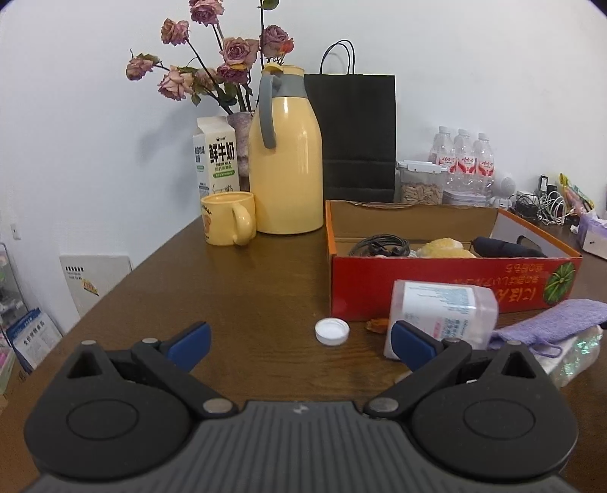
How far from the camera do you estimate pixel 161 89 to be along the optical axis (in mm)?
439

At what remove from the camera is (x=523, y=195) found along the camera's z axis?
643mm

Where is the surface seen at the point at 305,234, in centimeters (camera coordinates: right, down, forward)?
(0.8, -3.5, 51.5)

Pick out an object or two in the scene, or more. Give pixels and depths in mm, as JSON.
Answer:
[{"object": "yellow mug", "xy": [228, 218], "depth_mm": 454}, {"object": "tub", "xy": [440, 315], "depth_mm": 182}, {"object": "yellow jug", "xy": [285, 167], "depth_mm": 473}, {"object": "milk carton", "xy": [216, 159], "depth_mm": 549}]

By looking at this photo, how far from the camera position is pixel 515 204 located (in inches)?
26.42

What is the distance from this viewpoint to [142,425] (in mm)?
46

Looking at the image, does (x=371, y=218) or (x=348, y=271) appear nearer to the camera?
(x=348, y=271)

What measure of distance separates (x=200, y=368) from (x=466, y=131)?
0.804 meters

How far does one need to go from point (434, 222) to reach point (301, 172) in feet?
0.817

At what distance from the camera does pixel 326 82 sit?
1.801 feet

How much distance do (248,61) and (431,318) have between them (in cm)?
54.2

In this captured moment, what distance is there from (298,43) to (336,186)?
0.407m

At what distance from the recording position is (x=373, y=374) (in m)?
0.208

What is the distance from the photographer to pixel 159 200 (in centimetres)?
77.6

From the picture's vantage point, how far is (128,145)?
712 millimetres

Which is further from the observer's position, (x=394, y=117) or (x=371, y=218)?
(x=394, y=117)

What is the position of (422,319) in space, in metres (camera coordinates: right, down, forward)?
(0.087, 0.048, 0.187)

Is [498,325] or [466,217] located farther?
[466,217]
